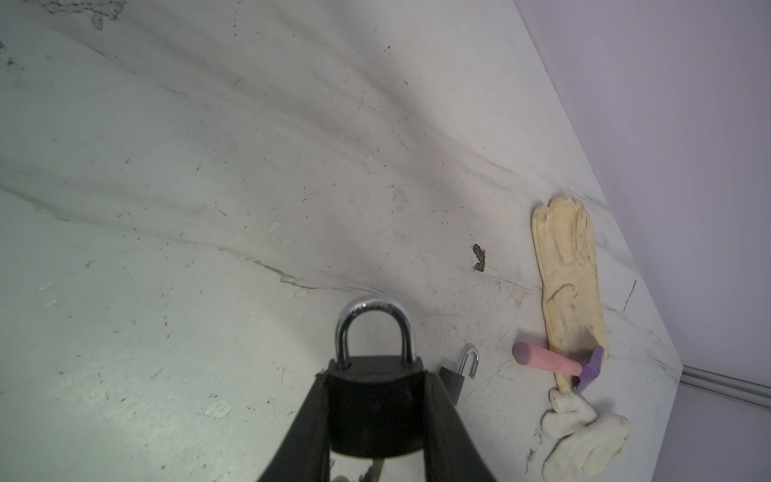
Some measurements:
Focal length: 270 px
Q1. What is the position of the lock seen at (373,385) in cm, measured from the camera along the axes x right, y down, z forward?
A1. [-0.2, 4.2, 8.3]

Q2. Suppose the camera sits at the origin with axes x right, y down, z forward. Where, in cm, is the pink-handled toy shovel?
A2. [17.9, 12.9, 31.6]

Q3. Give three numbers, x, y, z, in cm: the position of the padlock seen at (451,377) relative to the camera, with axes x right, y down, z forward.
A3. [7.5, 13.5, 27.9]

